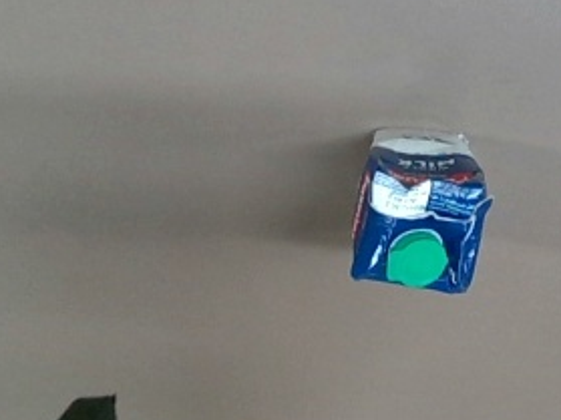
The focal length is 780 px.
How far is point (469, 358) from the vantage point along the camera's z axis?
0.658m

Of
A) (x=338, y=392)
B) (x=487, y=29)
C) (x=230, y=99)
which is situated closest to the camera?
(x=487, y=29)

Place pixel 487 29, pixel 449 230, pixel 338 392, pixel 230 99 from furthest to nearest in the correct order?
pixel 338 392, pixel 230 99, pixel 487 29, pixel 449 230

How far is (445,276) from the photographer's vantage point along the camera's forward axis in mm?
444

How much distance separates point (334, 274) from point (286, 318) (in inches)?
2.22

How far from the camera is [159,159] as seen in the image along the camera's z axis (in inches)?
25.57

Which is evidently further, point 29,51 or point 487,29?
point 29,51

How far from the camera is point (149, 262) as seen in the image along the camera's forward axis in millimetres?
675

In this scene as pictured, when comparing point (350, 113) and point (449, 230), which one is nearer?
point (449, 230)

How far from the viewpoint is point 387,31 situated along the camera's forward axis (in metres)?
0.595

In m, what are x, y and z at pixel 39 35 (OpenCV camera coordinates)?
(-0.188, -0.139, 0.636)

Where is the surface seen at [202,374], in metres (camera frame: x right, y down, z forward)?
(-0.063, 0.138, 0.695)

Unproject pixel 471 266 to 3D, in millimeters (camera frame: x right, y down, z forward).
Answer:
(110, 33, 445)

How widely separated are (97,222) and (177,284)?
0.273 feet

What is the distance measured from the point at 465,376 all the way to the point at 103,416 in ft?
1.759

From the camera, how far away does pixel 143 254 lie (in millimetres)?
673

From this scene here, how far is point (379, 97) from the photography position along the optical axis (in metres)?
0.610

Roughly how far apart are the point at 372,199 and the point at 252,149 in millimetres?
223

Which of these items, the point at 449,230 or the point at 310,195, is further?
the point at 310,195

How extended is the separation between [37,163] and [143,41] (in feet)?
0.443

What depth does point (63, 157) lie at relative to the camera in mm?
660

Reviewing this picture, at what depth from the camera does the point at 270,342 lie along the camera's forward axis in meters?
0.679

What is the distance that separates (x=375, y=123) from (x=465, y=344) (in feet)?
0.666
